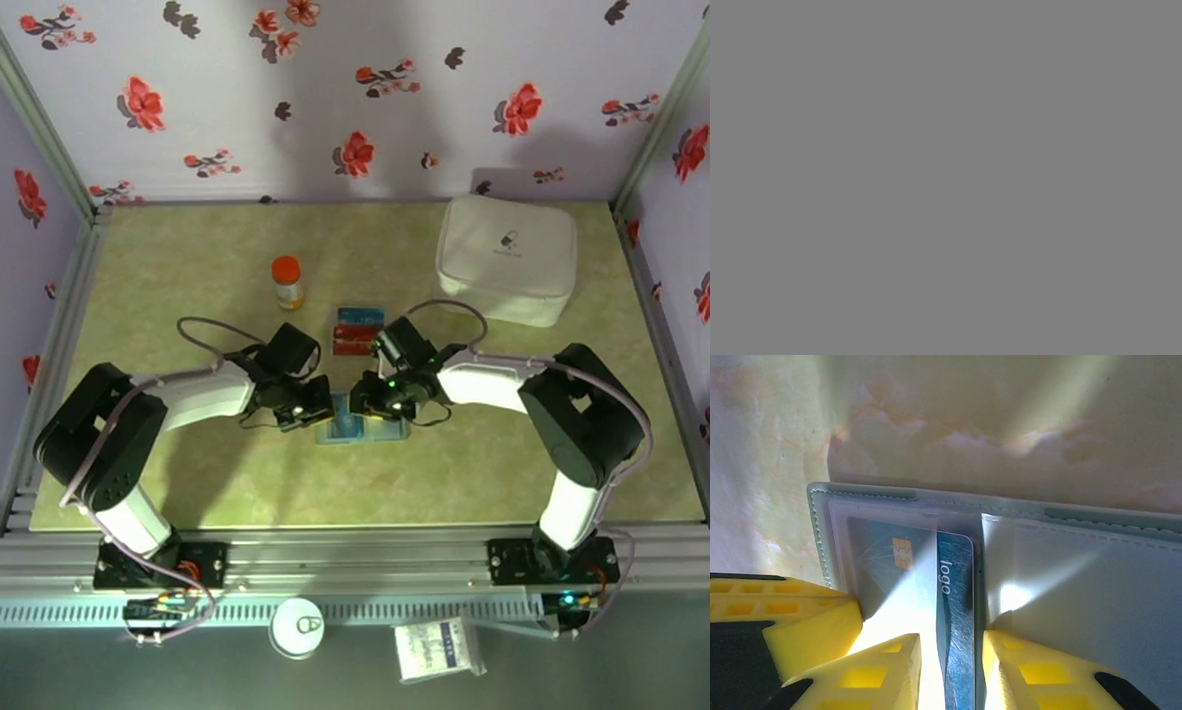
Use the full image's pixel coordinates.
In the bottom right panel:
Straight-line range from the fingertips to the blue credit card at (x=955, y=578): 0.9 inches.
